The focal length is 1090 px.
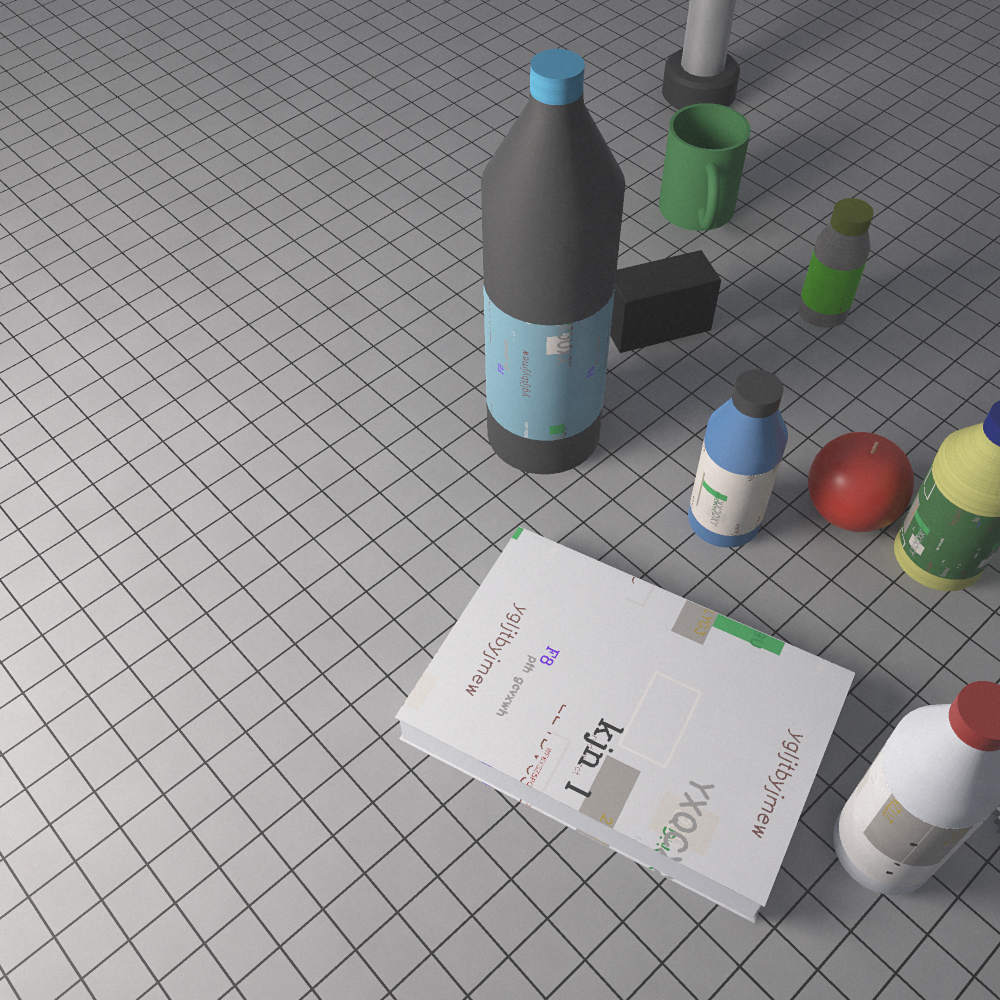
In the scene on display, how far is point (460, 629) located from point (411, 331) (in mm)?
312

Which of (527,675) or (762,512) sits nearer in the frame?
(527,675)

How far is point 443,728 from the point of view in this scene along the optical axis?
0.667 meters

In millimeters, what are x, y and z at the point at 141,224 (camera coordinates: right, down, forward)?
(-329, -253, 1003)

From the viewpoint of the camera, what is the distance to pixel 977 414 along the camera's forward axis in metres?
0.858

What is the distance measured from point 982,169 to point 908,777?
72.2 cm

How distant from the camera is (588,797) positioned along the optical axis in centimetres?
64.0

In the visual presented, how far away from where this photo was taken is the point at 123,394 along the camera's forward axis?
2.878 feet

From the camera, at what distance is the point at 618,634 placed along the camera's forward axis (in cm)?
70.5

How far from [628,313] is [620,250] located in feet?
0.442

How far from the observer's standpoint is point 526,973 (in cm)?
61.3

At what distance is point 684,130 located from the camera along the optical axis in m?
0.980

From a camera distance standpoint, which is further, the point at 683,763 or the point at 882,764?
the point at 683,763

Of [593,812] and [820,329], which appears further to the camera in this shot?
[820,329]

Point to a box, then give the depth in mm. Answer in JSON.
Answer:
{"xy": [664, 301], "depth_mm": 868}

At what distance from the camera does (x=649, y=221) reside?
1.001 metres

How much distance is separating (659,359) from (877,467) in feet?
0.716

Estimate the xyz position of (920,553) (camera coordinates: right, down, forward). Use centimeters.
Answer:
(28.7, 3.7, 74.7)
